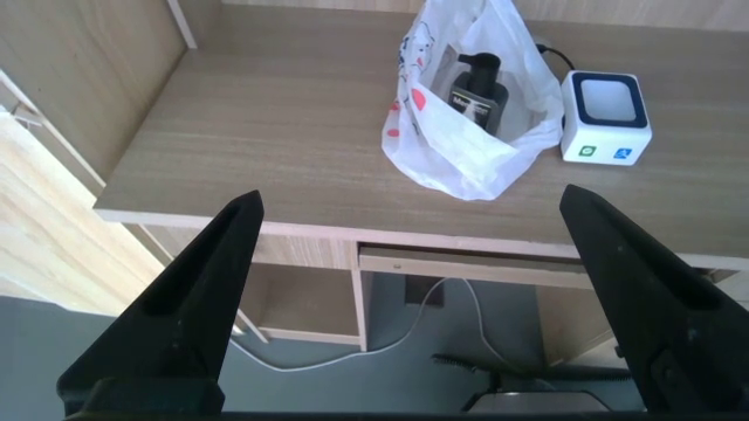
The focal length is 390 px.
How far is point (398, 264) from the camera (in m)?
0.540
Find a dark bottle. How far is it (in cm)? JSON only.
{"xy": [480, 95], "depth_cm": 42.2}
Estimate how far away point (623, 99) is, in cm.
48.0
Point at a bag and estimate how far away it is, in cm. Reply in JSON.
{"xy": [453, 158], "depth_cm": 42.4}
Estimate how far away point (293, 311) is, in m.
0.971
